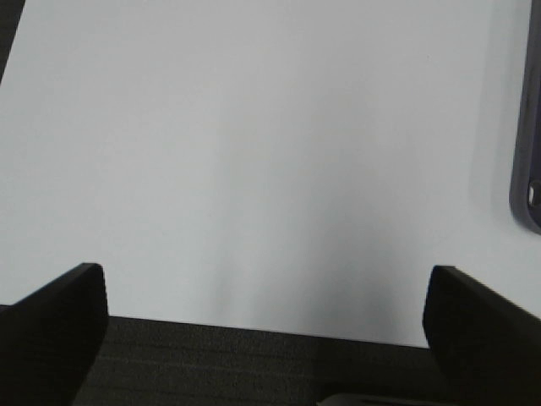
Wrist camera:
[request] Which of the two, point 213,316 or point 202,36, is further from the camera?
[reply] Probably point 202,36.
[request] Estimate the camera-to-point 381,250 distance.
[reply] About 30.6 centimeters from the camera.
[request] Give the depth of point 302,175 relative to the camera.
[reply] Approximately 32.0 centimeters.
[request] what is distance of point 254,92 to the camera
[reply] 33.7 centimeters, roughly.
